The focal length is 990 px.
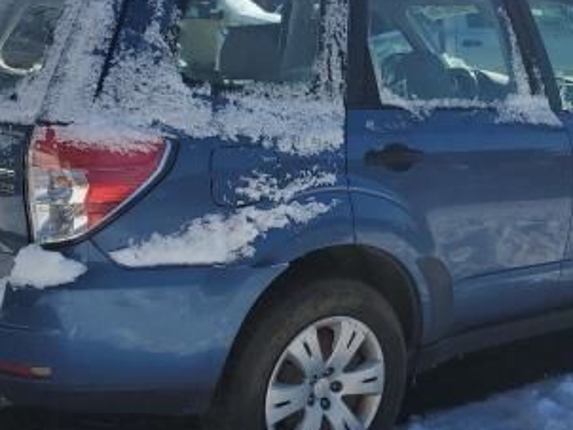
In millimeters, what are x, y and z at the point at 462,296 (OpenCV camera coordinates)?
(657, 305, 3691)

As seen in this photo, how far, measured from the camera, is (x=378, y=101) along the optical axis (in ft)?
11.1

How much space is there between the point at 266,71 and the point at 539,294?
1529 mm

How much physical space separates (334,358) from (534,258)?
1.01 meters

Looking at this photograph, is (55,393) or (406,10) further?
(406,10)

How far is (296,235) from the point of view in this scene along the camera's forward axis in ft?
10.2

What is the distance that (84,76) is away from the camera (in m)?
2.90

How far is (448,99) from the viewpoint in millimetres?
3594

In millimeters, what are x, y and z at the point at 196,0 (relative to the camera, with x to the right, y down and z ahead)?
(-280, -668, 3101)

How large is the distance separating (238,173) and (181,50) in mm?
417

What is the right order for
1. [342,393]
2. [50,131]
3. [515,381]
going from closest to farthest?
[50,131] < [342,393] < [515,381]

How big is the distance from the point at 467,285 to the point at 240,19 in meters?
1.31

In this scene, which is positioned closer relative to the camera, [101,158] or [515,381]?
[101,158]

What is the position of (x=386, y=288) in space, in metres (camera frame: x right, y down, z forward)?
(0.36, 0.26, 3.54)

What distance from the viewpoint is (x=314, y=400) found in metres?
3.35

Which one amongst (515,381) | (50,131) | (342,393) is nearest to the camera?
(50,131)

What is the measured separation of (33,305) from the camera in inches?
113

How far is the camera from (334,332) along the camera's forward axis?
3.35 metres

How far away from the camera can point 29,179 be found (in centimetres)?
286

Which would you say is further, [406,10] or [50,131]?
[406,10]

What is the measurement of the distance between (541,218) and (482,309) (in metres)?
0.43

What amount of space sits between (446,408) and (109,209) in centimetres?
188

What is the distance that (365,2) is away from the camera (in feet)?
11.3
